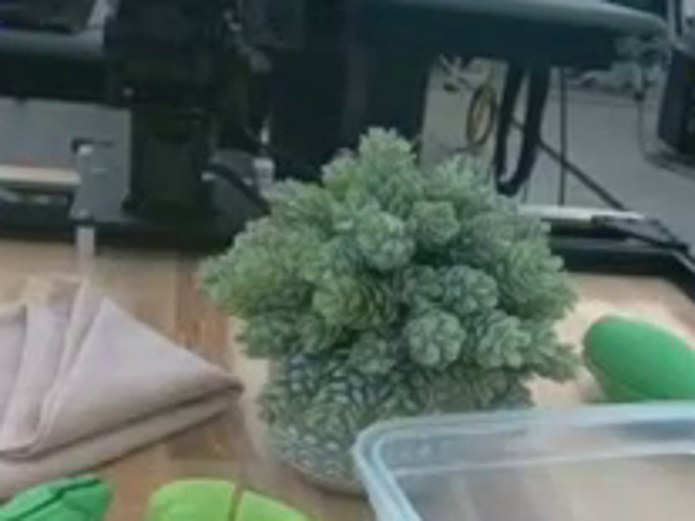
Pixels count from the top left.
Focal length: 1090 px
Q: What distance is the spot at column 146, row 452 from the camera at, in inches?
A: 19.1
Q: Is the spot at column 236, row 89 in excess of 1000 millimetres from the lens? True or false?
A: False
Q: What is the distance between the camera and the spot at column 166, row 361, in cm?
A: 52.5
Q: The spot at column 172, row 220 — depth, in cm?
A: 74.3
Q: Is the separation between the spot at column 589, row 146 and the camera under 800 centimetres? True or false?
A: True
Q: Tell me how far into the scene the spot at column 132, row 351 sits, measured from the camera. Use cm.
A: 52.8
